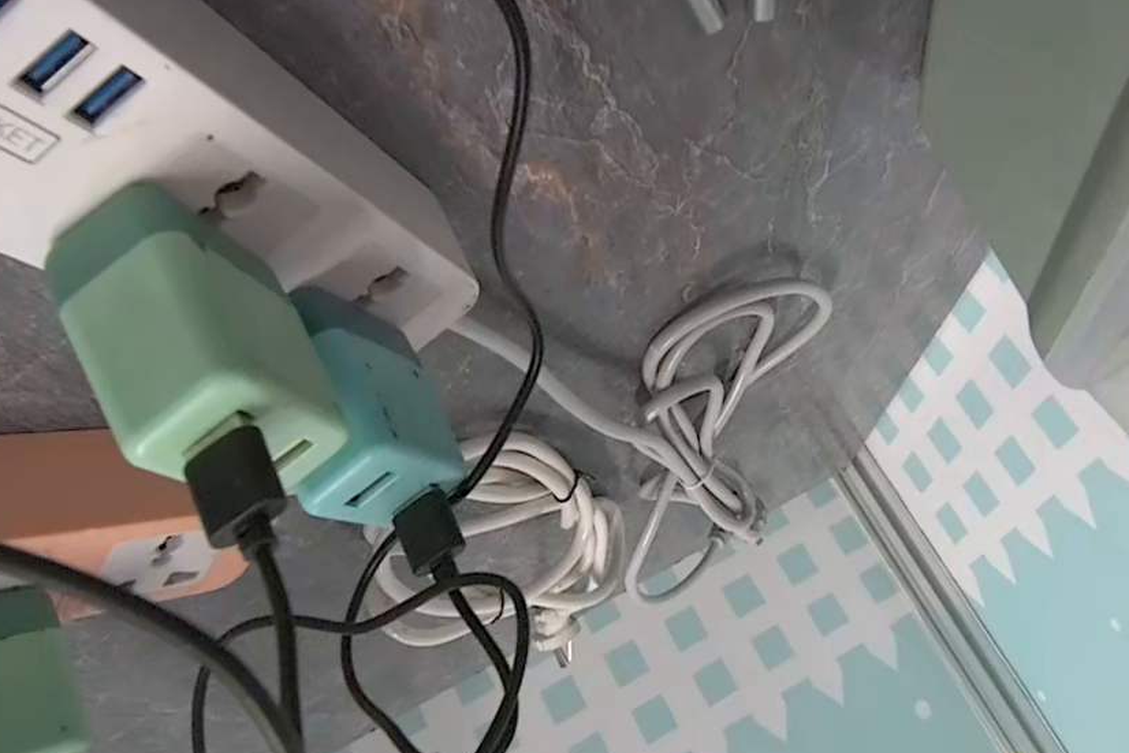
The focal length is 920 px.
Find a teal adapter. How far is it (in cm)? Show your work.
Pixel: (399, 459)
Opposite edges: (377, 317), (381, 528)
Span in pixels = √((381 - 377)² + (528 - 317)²) = 211 px
True span ≈ 4.9 cm
Distance from the camera = focal length × true span / span in pixels = 920 × 4.9 / 211 = 21.4 cm
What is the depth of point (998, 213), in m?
0.312
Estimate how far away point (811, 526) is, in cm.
87.1
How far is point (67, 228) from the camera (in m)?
0.166
